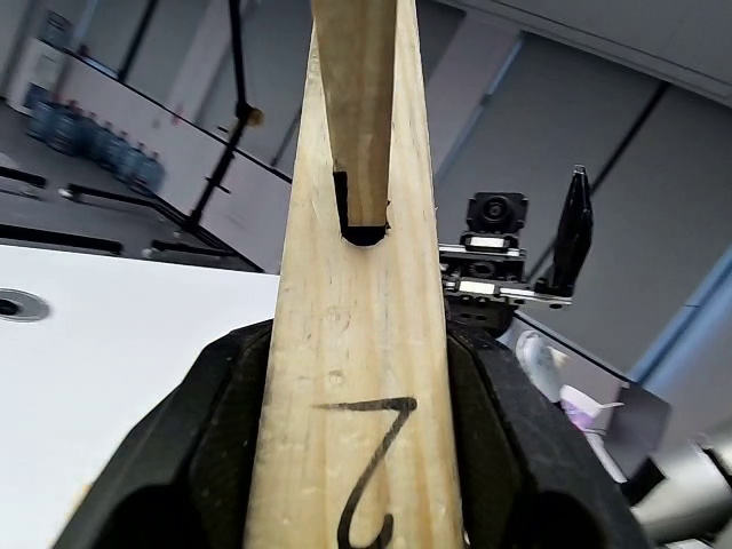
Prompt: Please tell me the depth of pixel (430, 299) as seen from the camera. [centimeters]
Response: 8.2

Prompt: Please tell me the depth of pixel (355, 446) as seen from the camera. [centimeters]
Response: 6.7

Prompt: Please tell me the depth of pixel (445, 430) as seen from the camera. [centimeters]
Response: 7.1

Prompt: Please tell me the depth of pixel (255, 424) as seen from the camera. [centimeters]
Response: 7.1

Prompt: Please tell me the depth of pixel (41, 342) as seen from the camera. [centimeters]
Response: 31.5

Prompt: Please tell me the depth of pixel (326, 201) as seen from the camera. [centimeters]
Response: 9.1

